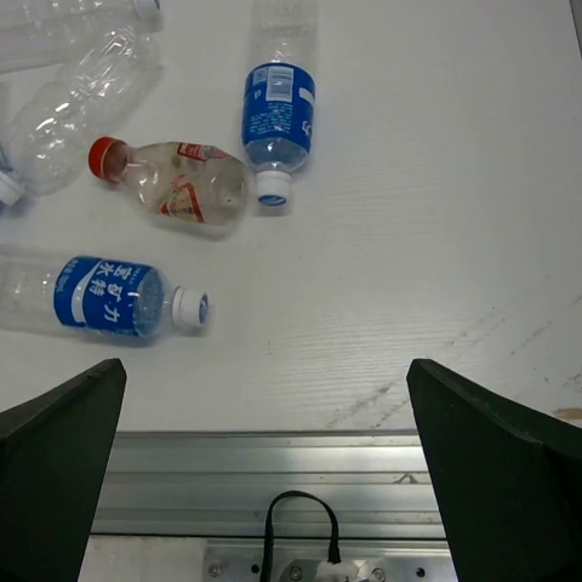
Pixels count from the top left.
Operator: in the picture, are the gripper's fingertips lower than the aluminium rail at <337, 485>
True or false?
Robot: False
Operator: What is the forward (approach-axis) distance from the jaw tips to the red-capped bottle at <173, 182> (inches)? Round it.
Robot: 10
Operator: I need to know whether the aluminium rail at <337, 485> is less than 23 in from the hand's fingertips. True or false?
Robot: True
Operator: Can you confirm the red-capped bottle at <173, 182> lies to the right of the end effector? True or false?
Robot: False
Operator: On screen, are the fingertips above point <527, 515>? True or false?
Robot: True
